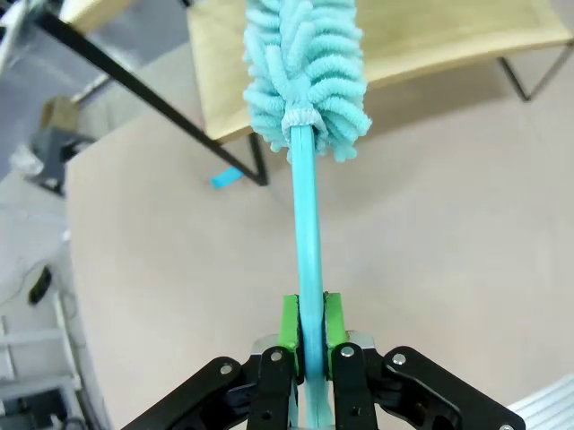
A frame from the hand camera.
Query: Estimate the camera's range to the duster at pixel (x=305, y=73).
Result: Approximately 13.0 cm.
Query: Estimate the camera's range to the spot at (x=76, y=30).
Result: Approximately 11.6 cm.
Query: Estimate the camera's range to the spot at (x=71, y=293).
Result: Approximately 158.2 cm.
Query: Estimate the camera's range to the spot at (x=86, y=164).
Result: Approximately 53.4 cm.
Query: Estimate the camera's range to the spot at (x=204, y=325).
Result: Approximately 42.9 cm.
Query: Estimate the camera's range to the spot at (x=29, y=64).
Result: Approximately 217.4 cm.
